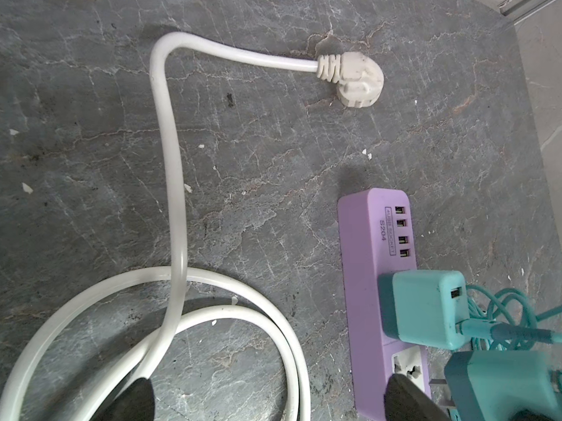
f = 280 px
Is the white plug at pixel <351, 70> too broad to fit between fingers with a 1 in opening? Yes.
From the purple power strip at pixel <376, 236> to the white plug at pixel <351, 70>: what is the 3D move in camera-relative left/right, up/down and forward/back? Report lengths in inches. Left by 0.7 in, then up by 4.4 in, then back by 0.0 in.
